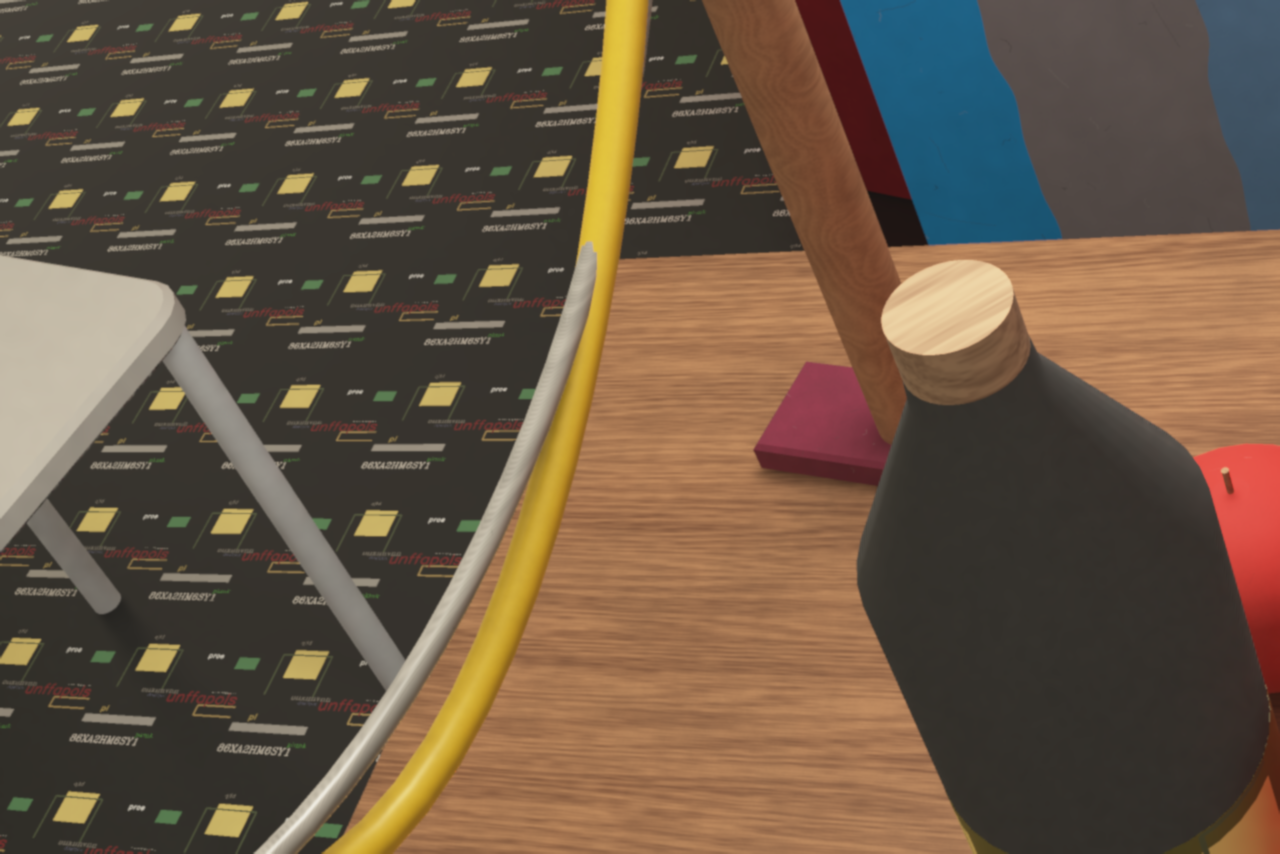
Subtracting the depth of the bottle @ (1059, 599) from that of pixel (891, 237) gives 5.6 ft.
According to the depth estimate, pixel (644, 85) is 8.4 ft from the camera.
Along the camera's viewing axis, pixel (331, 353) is 8.0 ft out.
